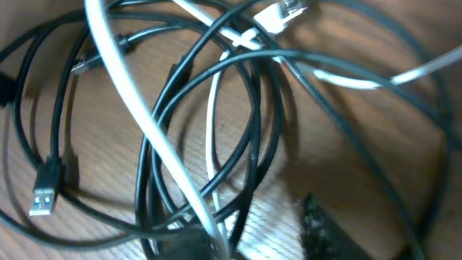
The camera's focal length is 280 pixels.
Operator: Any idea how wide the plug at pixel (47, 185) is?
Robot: 1.6cm
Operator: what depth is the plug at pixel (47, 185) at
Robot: 16.9cm
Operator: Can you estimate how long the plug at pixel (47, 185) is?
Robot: 3.5cm
